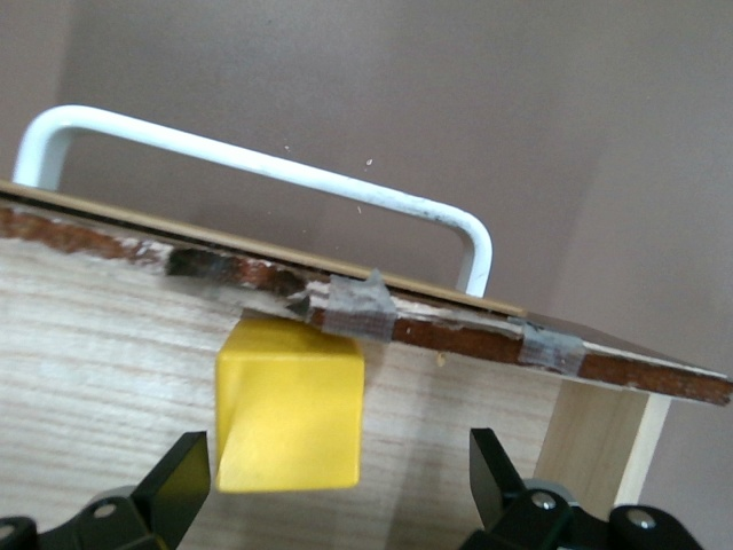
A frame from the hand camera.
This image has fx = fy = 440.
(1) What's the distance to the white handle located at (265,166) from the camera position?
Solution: about 15.1cm
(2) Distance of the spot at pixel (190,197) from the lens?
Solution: about 28.3cm
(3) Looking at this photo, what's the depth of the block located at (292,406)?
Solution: about 14.2cm
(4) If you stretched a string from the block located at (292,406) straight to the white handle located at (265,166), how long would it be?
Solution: about 8.0cm
